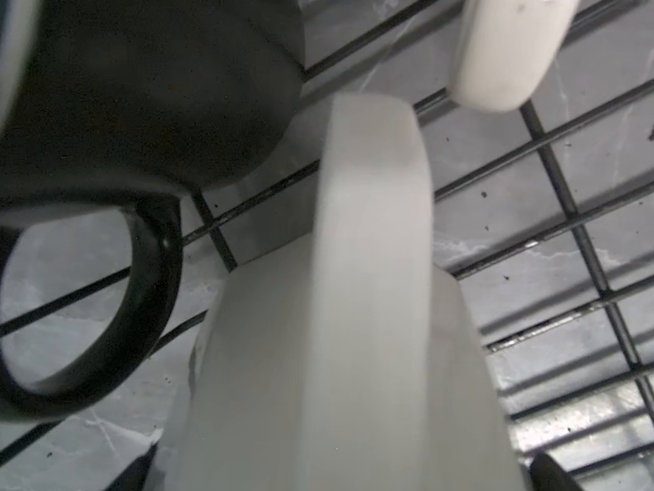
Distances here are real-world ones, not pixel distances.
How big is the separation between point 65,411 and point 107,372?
12mm

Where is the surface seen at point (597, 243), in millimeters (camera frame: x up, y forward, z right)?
(1, 149, 97)

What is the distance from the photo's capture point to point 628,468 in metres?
0.164

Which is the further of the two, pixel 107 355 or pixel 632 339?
pixel 632 339

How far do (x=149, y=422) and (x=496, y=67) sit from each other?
19.7 cm

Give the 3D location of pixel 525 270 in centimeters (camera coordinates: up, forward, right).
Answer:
(-0.9, 15.6, 7.4)

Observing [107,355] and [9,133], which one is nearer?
[9,133]

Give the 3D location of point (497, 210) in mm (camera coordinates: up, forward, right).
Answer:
(12, 153, 62)

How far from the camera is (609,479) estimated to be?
166 millimetres

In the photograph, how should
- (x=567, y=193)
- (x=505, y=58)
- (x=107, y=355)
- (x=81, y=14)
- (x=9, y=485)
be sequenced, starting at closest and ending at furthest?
(x=81, y=14), (x=505, y=58), (x=107, y=355), (x=567, y=193), (x=9, y=485)

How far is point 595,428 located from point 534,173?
0.318 ft

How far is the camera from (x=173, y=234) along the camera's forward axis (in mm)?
125

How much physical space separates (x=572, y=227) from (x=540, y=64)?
0.094 metres

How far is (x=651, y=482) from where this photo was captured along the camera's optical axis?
0.163m

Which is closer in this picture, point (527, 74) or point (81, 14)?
point (81, 14)

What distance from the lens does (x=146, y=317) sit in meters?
0.119

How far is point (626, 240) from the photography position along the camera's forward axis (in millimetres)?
147

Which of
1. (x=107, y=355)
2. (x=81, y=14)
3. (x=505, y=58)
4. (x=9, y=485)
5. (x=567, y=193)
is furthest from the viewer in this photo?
(x=9, y=485)

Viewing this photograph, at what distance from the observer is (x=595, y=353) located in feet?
0.514

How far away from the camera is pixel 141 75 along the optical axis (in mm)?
63

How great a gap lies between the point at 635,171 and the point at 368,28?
10.4 cm

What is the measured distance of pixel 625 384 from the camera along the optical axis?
0.157 metres
